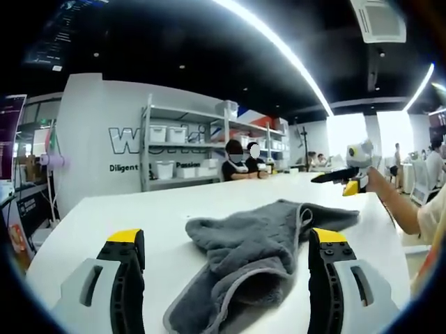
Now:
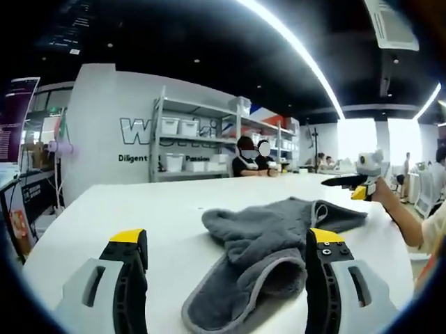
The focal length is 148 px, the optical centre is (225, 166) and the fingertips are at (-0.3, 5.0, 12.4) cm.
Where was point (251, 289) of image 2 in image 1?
[221, 300]
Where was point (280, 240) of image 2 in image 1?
[258, 249]
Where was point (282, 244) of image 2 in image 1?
[260, 253]
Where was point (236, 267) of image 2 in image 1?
[216, 276]
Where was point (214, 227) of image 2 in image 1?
[197, 236]
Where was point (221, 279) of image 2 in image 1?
[204, 287]
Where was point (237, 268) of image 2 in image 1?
[217, 278]
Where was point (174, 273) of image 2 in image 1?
[159, 281]
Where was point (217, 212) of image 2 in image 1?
[200, 221]
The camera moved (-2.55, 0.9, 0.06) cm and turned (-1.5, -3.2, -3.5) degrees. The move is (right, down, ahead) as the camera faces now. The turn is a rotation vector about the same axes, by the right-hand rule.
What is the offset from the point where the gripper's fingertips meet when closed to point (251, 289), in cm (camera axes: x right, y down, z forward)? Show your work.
In image 1: (221, 300)
Lens distortion: too large to triangulate
Depth ≈ 8.8 cm
Right of the camera ≈ 2.1 cm
Down from the camera ≈ 10.0 cm
Offset = (right, down, depth) − fingertips = (2.1, 10.0, 8.8) − (-0.3, 5.0, 12.4) = (2.4, 5.0, -3.6) cm
Between the fingers? no
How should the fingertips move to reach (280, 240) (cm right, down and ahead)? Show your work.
In image 1: (258, 249)
Lens distortion: too large to triangulate
Depth ≈ 16.5 cm
Right of the camera ≈ 7.1 cm
Down from the camera ≈ 9.6 cm
Offset = (right, down, depth) − fingertips = (7.1, 9.6, 16.5) − (-0.3, 5.0, 12.4) = (7.4, 4.6, 4.1) cm
Between the fingers? no
